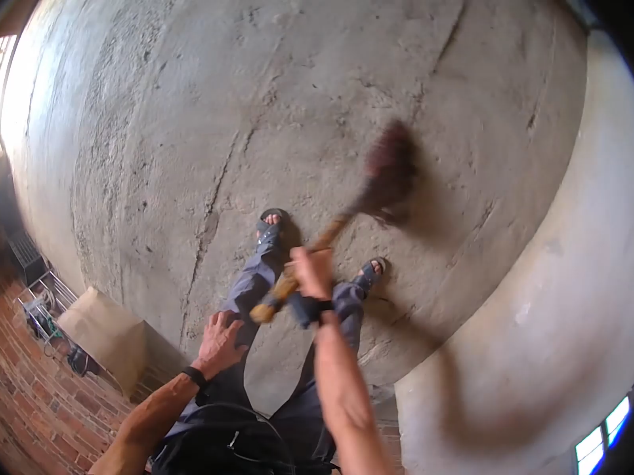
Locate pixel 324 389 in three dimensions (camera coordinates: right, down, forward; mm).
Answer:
(17, 240, 331)

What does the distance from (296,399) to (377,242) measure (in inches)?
25.74

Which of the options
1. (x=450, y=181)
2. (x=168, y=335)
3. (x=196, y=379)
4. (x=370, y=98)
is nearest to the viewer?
(x=196, y=379)

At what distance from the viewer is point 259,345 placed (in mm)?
1288

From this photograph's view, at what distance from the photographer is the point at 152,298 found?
3.854 ft

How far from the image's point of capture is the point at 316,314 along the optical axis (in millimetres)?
412

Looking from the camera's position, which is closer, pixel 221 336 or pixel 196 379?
pixel 196 379

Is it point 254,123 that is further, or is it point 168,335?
point 168,335

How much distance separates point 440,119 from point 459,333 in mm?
1067

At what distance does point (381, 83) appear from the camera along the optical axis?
2.281 feet

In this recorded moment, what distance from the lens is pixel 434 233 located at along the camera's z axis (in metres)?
0.915

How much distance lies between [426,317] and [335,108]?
103.4cm

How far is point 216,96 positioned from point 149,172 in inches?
17.71

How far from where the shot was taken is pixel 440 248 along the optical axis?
936 mm

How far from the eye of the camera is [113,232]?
3.244ft

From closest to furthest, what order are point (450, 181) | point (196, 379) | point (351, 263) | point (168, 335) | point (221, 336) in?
point (196, 379) → point (221, 336) → point (450, 181) → point (351, 263) → point (168, 335)

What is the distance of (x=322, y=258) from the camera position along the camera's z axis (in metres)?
0.495

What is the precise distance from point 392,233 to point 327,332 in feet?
2.061

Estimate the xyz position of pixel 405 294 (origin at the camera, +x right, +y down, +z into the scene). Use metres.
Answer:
(0.411, 0.260, 1.050)

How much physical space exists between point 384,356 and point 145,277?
1412mm

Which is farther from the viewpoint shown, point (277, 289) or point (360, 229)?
point (360, 229)

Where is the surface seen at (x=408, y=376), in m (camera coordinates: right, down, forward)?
(0.599, 0.876, 1.287)

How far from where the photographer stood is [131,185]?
0.876 m
